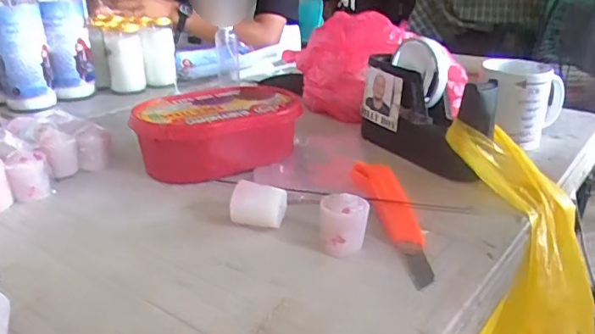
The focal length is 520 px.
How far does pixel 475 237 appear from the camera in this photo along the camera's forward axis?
0.436m

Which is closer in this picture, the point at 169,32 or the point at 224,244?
the point at 224,244

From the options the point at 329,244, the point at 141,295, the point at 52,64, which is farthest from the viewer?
the point at 52,64

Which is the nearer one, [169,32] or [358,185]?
[358,185]

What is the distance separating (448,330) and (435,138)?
0.943 feet

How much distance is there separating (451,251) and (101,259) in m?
0.283

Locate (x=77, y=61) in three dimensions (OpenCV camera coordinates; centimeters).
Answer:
(-37.8, -18.2, 89.2)

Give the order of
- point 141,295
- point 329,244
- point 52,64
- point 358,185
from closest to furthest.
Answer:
point 141,295, point 329,244, point 358,185, point 52,64

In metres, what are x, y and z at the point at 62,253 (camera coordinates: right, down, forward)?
(-0.196, 0.072, 0.432)

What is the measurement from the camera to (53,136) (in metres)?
0.544

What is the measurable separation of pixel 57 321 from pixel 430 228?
0.297 meters

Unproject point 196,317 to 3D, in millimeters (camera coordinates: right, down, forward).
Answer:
(-69, 103, 353)

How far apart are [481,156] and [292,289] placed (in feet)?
0.834

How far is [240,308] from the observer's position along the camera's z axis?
36.2 centimetres

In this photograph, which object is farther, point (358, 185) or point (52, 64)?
point (52, 64)

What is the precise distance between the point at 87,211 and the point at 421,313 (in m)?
0.324

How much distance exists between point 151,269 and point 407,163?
0.314m

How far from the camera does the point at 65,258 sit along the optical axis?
42.4 cm

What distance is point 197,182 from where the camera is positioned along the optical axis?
551mm

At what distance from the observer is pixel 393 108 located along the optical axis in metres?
0.616

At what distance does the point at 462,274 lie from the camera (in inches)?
15.68

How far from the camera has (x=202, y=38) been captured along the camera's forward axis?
4.359 feet

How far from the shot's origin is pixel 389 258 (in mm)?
417
